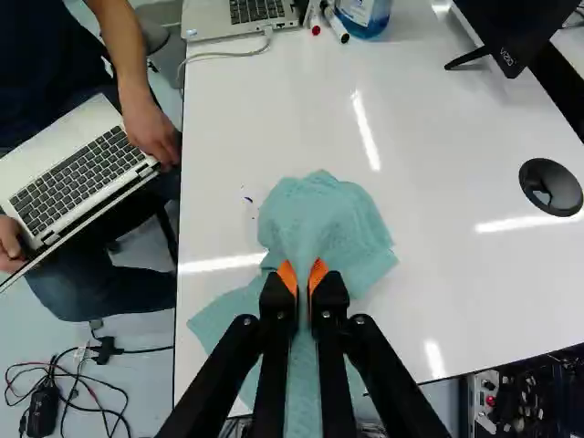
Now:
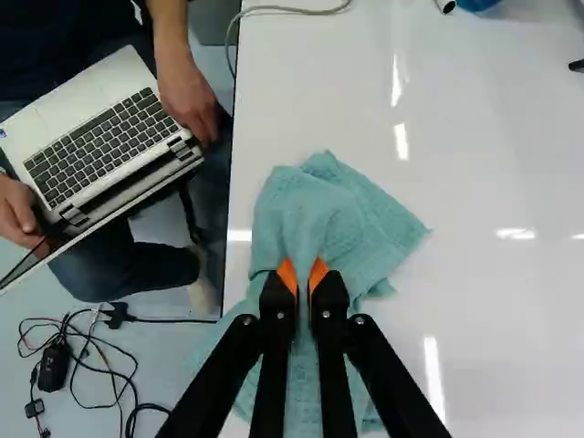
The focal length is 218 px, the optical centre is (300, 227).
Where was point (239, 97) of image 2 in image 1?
[185, 122]
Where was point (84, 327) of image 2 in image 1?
[72, 366]
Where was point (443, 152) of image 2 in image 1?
[345, 145]
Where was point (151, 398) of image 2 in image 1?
[143, 431]
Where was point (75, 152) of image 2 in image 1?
[54, 186]
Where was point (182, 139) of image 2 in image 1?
[148, 165]
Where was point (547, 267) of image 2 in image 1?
[433, 219]
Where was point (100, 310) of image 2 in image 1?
[88, 347]
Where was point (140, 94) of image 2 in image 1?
[110, 132]
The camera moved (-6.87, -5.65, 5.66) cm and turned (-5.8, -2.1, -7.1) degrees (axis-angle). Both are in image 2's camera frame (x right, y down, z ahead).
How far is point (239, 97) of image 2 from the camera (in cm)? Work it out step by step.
Match in image 1: (185, 122)
Lens distortion: small
With the camera's turn undone = (185, 122) rotated by (5.8, 2.1, 7.1) degrees = (204, 82)
Shift in x = 204 - 239 = -35 px
Pixels from centre = 204 - 300 = -96 px
Depth = (focal length * move right - pixels from centre * move ahead) / shift = (218 * (-6.87) - (-96) * 5.66) / (-35) = (-1497.66 - (-543.36)) / (-35) = -954.3 / (-35) = 27.3 cm
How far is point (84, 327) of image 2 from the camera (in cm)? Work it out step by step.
Match in image 1: (72, 366)
Lens distortion: too large to triangulate
Estimated depth ~ 92.7 cm
